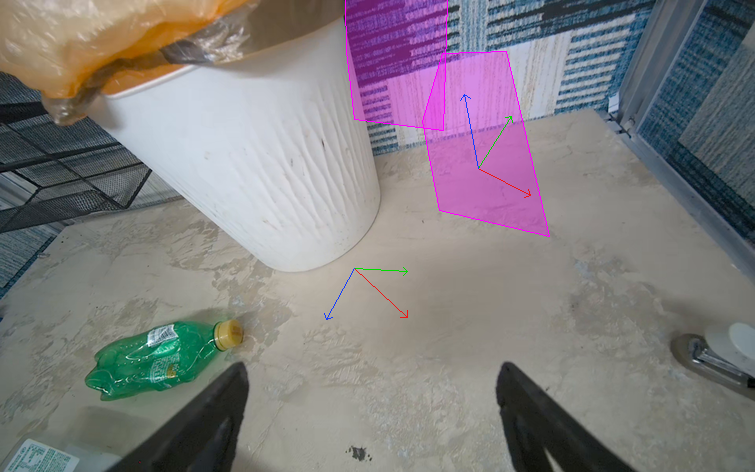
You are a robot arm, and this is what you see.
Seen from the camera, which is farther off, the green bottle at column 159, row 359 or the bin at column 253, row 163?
The green bottle
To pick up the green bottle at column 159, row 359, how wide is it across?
6.7 cm
